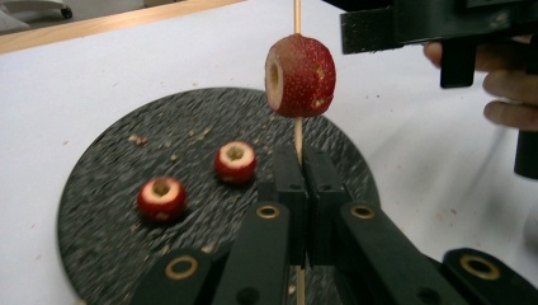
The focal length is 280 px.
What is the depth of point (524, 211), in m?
0.227
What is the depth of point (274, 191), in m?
0.083
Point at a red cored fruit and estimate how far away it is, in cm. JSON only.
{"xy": [300, 62], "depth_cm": 8.2}
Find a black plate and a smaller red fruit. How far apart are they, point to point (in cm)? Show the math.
Black plate: pixel (113, 244), depth ≈ 15.7 cm
Smaller red fruit: pixel (161, 203), depth ≈ 16.6 cm
Difference across the image ≈ 3.3 cm
Depth difference = 16.6 - 15.7 = 0.9 cm
Straight-line distance = sqrt(difference across the image^2 + depth difference^2) = sqrt(3.3^2 + 0.9^2) = 3.4 cm
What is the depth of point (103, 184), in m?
0.181
